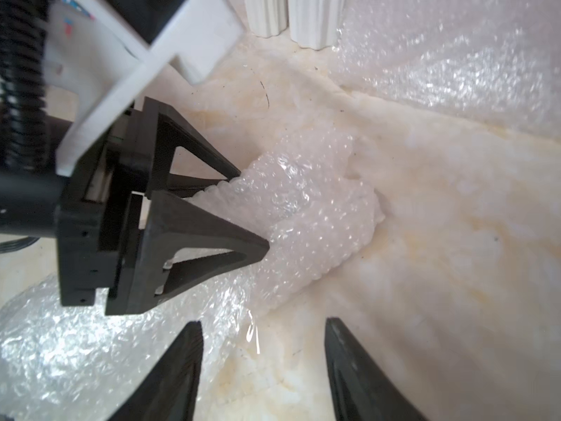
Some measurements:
Camera-wise, pixel (57, 141) or pixel (361, 391), which is closer?
(A) pixel (361, 391)
(B) pixel (57, 141)
Answer: (A) pixel (361, 391)
What's the depth to pixel (454, 230)?
(A) 419 mm
(B) 222 mm
(C) 789 mm
(D) 118 mm
Answer: (B) 222 mm
Pixel (527, 224): more than 500 mm from the lens or not?
(A) Yes
(B) No
Answer: (B) No
Judging from the image, how far is pixel (57, 141) from pixel (454, 230)?
(A) 138 mm
(B) 67 mm
(C) 33 mm
(D) 283 mm
Answer: (D) 283 mm
From the camera's point of view, is pixel (16, 154) or pixel (7, 308) farther away?
(A) pixel (7, 308)
(B) pixel (16, 154)
Answer: (A) pixel (7, 308)
